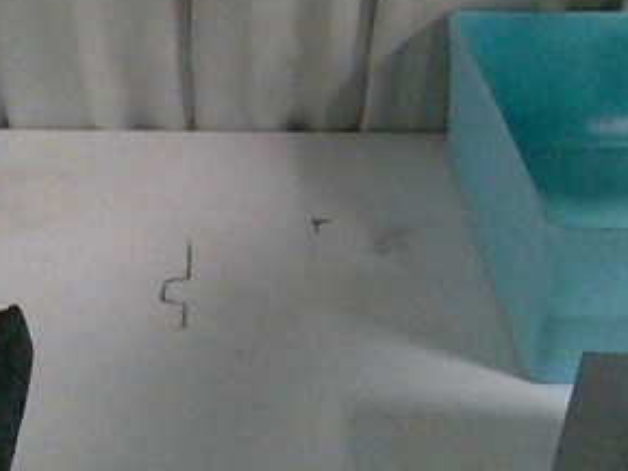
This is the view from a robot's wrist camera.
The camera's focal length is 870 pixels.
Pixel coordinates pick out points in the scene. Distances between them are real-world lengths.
<question>Measure the straight-line distance from point 48,326 to point 383,446. Tell me briefly.</question>
<answer>18.9 centimetres or so.</answer>
<question>What's the z-distance of point 48,326 from the camera? Tell me briefly.</question>
<answer>Roughly 47.0 centimetres from the viewpoint.</answer>
<question>Measure point 618,170 to point 446,170, straight line. Tell me briefly.</question>
<answer>About 11.8 centimetres.</answer>
<question>Estimate the distance from the camera to point 463,220. Answer in a sentence.</question>
<answer>Point 463,220 sits about 54.9 centimetres away.</answer>
<question>Depth of point 177,159 from the viewer? Answer in a sentence.</question>
<answer>Point 177,159 sits about 59.5 centimetres away.</answer>
